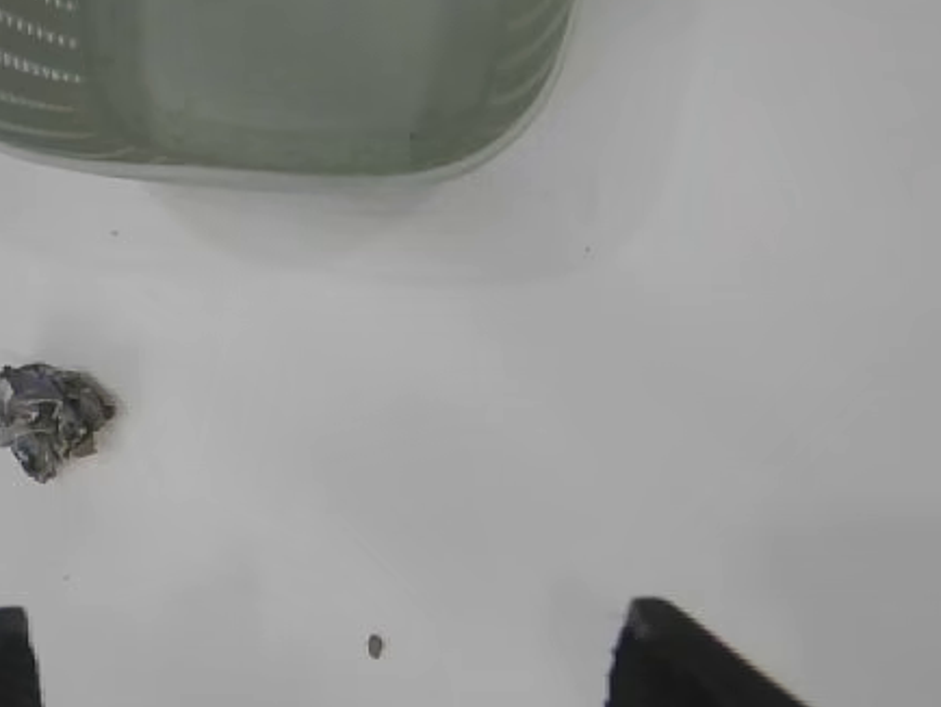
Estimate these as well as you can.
1. Is the basket seen at (239,42) on the left or right of the gripper as seen in the photo?
left
2. What vertical jog, in the gripper's own frame, puts the fingertips in line with the basket seen at (239,42), in m?
0.041 m up
3. If we only count the gripper's forward direction, how far is the basket seen at (239,42) from the fingertips, in m?
0.235 m
